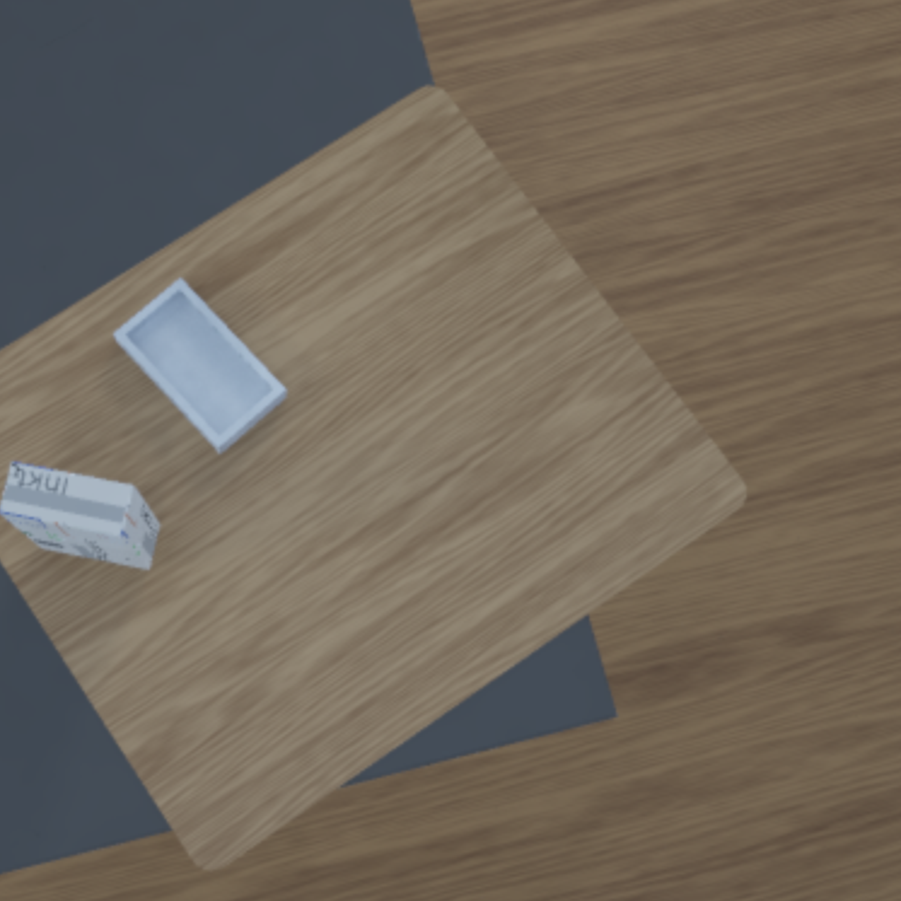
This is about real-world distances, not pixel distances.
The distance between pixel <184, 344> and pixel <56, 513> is 15 centimeters.
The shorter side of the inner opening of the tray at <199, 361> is 4 centimeters.
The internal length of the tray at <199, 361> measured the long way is 8 centimeters.
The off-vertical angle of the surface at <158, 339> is 90°.
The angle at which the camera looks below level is 74°.
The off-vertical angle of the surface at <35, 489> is 90°.
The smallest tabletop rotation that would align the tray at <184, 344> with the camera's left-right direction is 46°.
